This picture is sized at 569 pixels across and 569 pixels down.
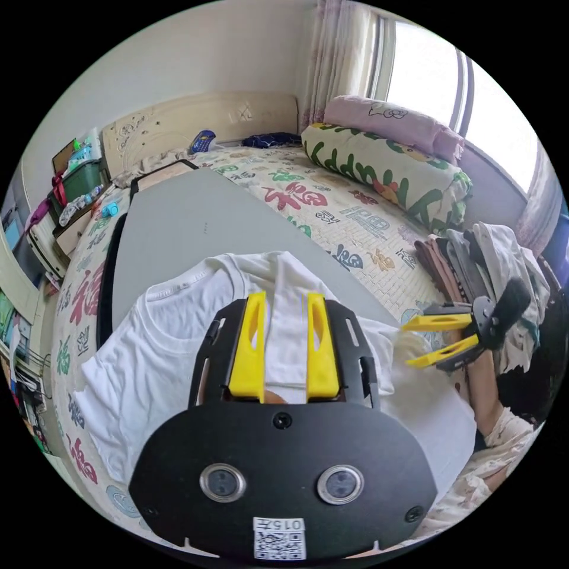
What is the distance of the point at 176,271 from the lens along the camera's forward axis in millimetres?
435

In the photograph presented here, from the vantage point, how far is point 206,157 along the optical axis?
136.7 centimetres

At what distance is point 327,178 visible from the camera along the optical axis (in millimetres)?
1062

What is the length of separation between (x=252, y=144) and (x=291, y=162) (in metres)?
1.04

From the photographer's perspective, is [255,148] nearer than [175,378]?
No

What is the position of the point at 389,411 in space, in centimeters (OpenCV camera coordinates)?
(22.0, 26.2, 26.0)

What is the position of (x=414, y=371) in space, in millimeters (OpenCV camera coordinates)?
(315, 202, 309)

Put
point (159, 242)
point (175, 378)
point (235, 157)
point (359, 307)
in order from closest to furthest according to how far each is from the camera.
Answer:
point (175, 378) < point (359, 307) < point (159, 242) < point (235, 157)

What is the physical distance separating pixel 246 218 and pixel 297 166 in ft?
3.31

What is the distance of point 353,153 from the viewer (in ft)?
3.05

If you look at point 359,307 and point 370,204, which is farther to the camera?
point 370,204

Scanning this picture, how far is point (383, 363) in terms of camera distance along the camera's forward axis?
32.2 centimetres

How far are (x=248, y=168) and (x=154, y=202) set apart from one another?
0.74m

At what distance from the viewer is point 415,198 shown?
0.74 m

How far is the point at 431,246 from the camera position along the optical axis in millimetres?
539

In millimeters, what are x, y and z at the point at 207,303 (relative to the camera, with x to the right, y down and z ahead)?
(-195, 33, 379)

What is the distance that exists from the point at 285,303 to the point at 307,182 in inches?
35.65

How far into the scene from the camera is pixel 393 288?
47.8 centimetres

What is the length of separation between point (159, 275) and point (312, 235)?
21.11 inches

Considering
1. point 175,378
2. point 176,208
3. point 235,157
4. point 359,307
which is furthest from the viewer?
point 235,157

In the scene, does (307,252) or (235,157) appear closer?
(307,252)

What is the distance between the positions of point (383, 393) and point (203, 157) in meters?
2.30

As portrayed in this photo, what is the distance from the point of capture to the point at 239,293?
0.40 m
